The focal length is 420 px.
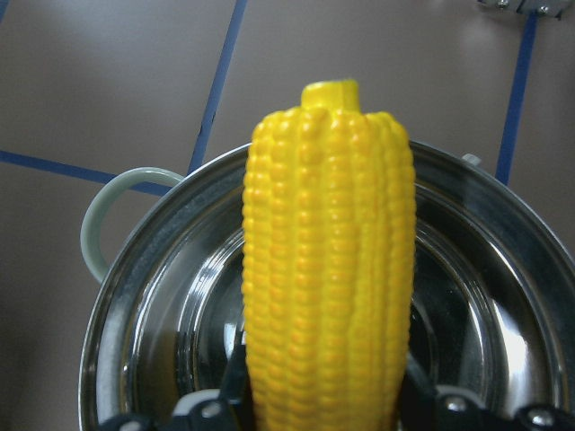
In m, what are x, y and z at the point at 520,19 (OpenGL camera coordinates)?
(0.194, 0.166, -0.347)

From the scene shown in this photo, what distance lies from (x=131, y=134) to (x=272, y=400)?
30.3 cm

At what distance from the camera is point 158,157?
360 millimetres

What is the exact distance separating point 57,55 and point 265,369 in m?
0.39

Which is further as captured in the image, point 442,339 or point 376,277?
point 442,339

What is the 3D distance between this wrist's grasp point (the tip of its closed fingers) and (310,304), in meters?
0.05

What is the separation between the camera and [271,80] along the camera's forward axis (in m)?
0.36

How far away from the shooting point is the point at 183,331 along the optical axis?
0.25 meters

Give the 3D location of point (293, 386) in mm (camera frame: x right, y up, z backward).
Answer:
(1, -50, -124)

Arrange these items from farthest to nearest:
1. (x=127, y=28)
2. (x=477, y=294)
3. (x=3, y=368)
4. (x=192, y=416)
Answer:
(x=127, y=28)
(x=3, y=368)
(x=477, y=294)
(x=192, y=416)

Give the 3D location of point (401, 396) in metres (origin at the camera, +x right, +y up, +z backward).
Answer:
(0.037, -0.059, -0.136)

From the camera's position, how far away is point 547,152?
32.5cm

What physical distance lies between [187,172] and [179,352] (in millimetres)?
162

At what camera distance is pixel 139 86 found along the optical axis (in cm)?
37.4

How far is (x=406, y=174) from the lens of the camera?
12.3 centimetres

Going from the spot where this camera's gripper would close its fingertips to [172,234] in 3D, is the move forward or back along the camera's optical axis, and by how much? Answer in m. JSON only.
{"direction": "forward", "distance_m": 0.067}

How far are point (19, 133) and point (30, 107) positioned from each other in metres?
0.03

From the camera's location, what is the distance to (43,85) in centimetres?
38.4

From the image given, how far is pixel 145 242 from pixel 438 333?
0.18 meters

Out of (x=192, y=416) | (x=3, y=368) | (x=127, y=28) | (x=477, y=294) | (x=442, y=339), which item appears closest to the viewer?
(x=192, y=416)

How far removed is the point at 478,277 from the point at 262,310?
0.503ft

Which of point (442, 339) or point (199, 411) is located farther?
point (442, 339)

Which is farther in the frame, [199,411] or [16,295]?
[16,295]

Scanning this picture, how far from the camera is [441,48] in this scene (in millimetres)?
350

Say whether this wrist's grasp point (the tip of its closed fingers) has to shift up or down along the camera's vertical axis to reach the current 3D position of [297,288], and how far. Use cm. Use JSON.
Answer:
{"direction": "up", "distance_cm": 3.7}

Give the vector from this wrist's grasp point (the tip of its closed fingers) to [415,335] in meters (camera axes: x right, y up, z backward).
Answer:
(0.069, -0.018, -0.107)

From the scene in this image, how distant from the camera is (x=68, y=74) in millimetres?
384
